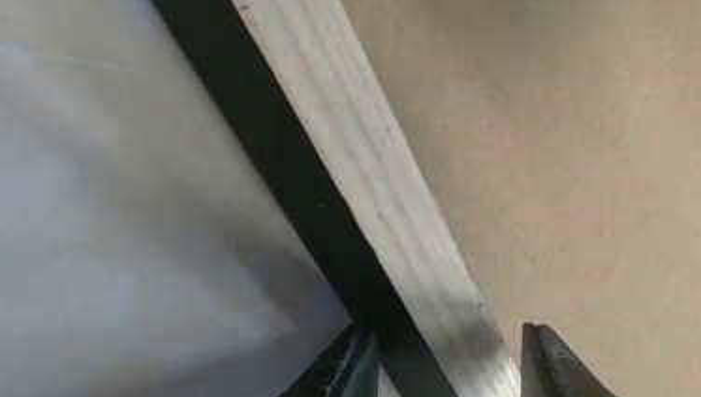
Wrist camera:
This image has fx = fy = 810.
Which of these is closer to the viewer: the point at (538, 44) or the point at (207, 175)?

The point at (207, 175).

Give me the range from the camera to the point at (170, 132). A rough figure will do. Write numbers in words.

Twelve centimetres.

What's the as-the-crow-flies distance from the point at (207, 175) to the point at (559, 27)? A rough figure will do. Write numbers in words.

Eight centimetres.

Give an estimate of the distance between the point at (170, 132) and the point at (168, 256). A rough figure will do. Write numbers in words.

Two centimetres.

Tell me the distance from the viewpoint to the point at (559, 27). A rough figure will do. Write numbers in words.

Seventeen centimetres.

How far is the point at (168, 256) from me, looking through this camera? A rough figure will do. Write numbers in words.

Thirteen centimetres.

Next, the distance between the point at (149, 285) and the point at (217, 17). A rough figure will do. Write numbers in words.

Four centimetres.

Estimate the camera's range to the point at (149, 285). A rough figure will do. Write numbers in words.

Twelve centimetres.

